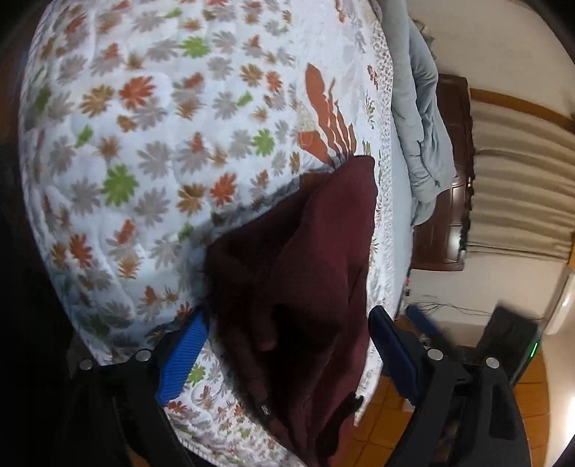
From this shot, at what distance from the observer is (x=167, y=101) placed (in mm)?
66

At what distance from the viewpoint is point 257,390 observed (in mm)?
115

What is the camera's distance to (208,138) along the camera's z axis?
0.271ft

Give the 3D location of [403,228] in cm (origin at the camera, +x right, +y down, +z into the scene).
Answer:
(56.4, -2.9, 101.0)

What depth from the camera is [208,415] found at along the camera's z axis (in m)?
0.10

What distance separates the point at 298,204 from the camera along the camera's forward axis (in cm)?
12.9

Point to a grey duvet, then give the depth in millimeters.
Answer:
(418, 117), 725 millimeters

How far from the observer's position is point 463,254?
1.69 meters

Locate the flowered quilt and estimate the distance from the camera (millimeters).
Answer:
(149,150), 66 millimeters

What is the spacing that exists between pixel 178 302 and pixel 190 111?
0.08m

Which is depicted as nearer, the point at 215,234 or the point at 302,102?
the point at 215,234

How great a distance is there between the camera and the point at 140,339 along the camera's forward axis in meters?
0.08

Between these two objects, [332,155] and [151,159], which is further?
[332,155]

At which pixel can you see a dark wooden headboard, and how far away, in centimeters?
(449, 220), 165.3 centimeters

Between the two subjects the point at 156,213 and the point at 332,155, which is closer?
the point at 156,213

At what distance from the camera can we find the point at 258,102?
0.316 feet

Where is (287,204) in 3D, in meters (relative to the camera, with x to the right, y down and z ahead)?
(0.000, -0.016, 0.124)

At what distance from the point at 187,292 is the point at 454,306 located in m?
2.81

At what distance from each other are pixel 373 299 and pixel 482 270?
83.38 inches

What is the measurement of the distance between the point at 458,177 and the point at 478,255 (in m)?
0.77
